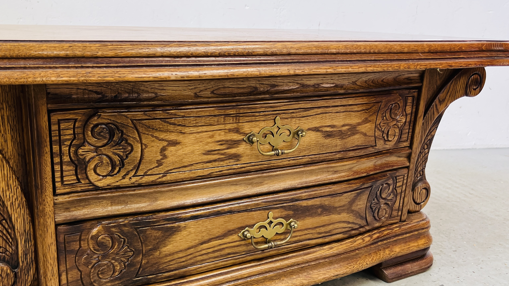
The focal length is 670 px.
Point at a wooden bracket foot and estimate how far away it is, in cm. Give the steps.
Position in the image: (403, 266)
Endpoints: (373, 274), (432, 257)
Apparent size = sqrt((432 - 373)^2 + (274 - 257)^2) = 61 px
Actual size: about 11.2 cm
Distance = focal length * actual size / apparent size = 670 * 11.2 / 61 = 123.0 cm
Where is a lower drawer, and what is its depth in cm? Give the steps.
Position in the image: (219, 233)
Endpoints: (59, 265), (403, 192)
Apparent size = sqrt((403 - 59)^2 + (265 - 192)^2) = 352 px
Actual size: about 52.7 cm
Distance = focal length * actual size / apparent size = 670 * 52.7 / 352 = 100.3 cm
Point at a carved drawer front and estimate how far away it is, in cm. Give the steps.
Position in the image: (221, 138)
Endpoints: (55, 156), (411, 119)
Apparent size = sqrt((411 - 55)^2 + (156 - 119)^2) = 358 px
Actual size: about 50.9 cm
Distance = focal length * actual size / apparent size = 670 * 50.9 / 358 = 95.3 cm
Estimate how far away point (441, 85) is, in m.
1.145
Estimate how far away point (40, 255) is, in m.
0.903
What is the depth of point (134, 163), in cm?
90.9
